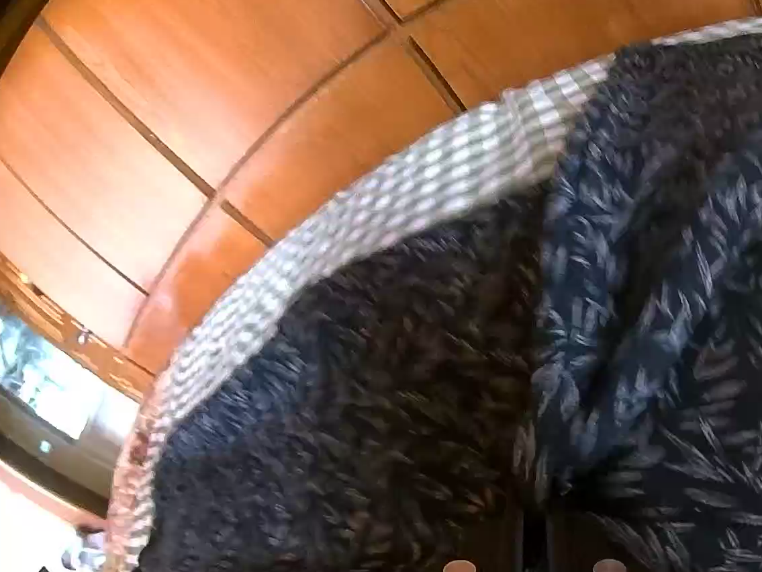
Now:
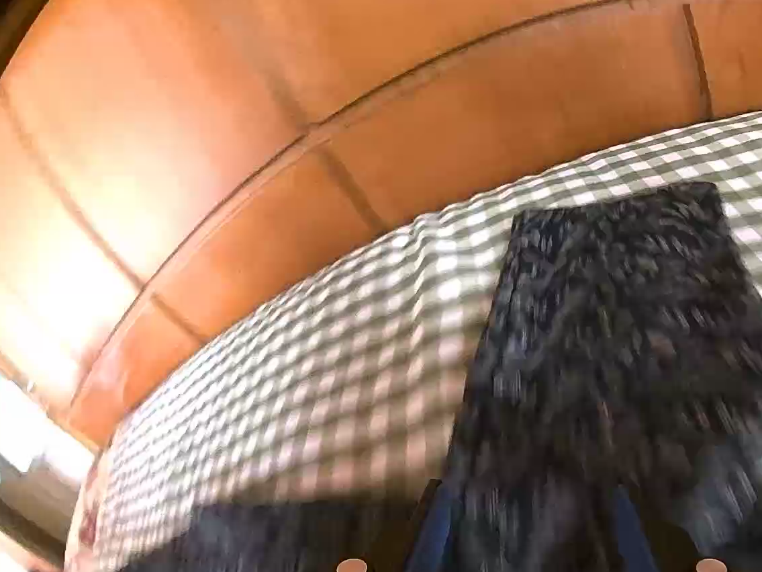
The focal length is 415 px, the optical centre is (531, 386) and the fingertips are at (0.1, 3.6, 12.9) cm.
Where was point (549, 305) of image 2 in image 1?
[650, 91]
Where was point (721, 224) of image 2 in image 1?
out of view
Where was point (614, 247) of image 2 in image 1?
[700, 61]
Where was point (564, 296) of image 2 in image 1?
[661, 87]
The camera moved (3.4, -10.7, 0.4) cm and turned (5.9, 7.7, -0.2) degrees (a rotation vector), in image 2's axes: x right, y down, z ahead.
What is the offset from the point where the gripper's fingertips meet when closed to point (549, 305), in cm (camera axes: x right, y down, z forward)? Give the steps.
Same point in image 1: (650, 91)
Lens distortion: too large to triangulate
Depth by eye ≈ 24.1 cm
Right of the camera = (x - centre x) · depth / focal length = (549 - 531) · 24.1 / 415 = 1.0 cm
Down from the camera = (y - centre y) · depth / focal length = (305 - 386) · 24.1 / 415 = -4.7 cm
Offset = (right, down, depth) - fingertips = (1.0, -4.7, 24.1) - (0.1, 3.6, 12.9) = (0.9, -8.3, 11.2) cm
Between the fingers? no
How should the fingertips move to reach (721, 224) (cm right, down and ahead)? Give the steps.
Same point in image 1: out of view, so can't triangulate
Depth by eye ≈ 23.9 cm
Right of the camera ≈ 12.6 cm
Down from the camera ≈ -10.7 cm
Offset = (right, down, depth) - fingertips = (12.6, -10.7, 23.9) - (0.1, 3.6, 12.9) = (12.5, -14.3, 11.0) cm
Between the fingers? no
